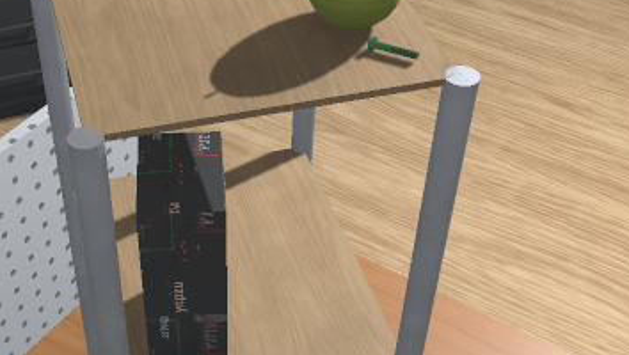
(1) If I'm looking through this camera, how far away is pixel (123,121)? Give it in feet. Roughly is fine.
Solution: 2 feet
(2) Does the gap between the lens and pixel (38,178) exceed 2.8 feet?
Solution: yep
(3) Estimate the distance from the camera to pixel (374,247). Give it in feet. Roughly is fine.
Solution: 8 feet
(4) Depth estimate for pixel (121,158), please. Give it in feet. Roughly is fine.
Solution: 5 feet
